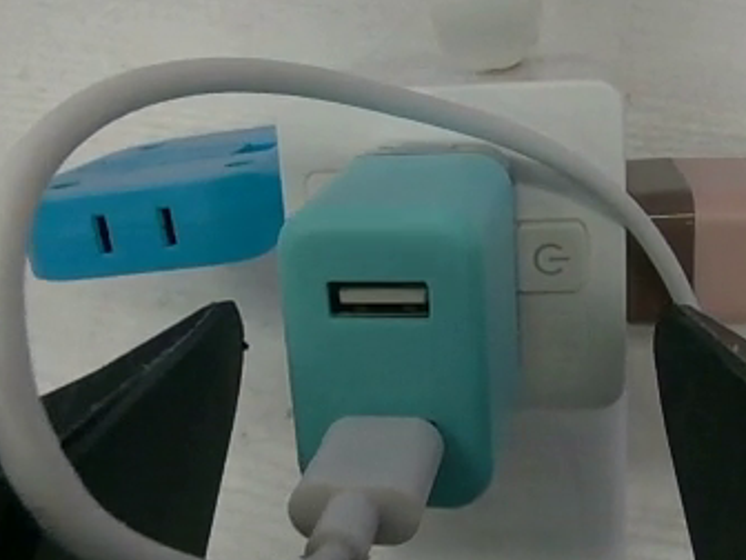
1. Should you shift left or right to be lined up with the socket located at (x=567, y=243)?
right
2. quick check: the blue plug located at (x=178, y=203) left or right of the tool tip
left
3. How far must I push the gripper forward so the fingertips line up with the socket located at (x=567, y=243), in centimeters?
0.9
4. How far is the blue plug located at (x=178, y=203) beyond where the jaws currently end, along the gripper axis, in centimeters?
2.1
